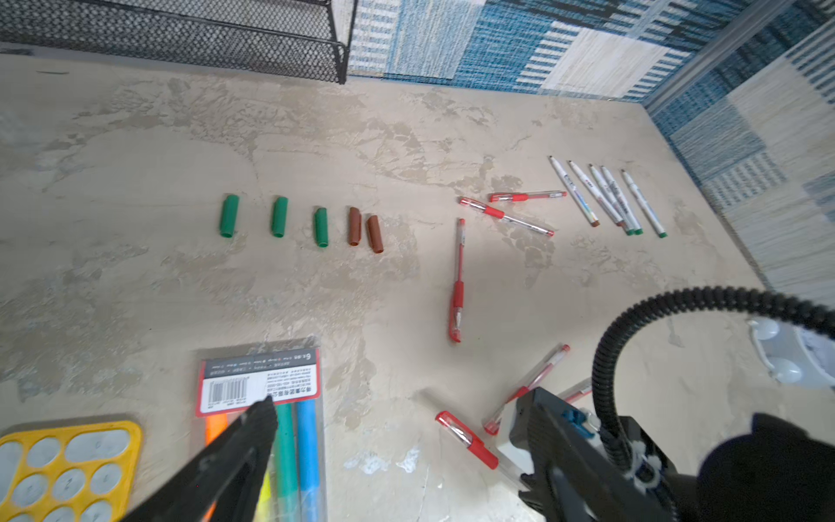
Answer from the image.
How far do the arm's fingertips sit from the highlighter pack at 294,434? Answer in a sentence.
The gap from the gripper tips to the highlighter pack at 294,434 is around 19.0 cm.
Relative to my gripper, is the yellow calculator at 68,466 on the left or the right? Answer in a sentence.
Relative to my fingers, the yellow calculator at 68,466 is on my left.
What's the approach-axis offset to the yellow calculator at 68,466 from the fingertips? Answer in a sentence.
The approach-axis offset between the TCP and the yellow calculator at 68,466 is 5.2 cm.
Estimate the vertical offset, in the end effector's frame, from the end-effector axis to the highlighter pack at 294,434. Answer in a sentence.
For the arm to point straight at the highlighter pack at 294,434, its up/down shift in the tool frame is 14.3 cm down.
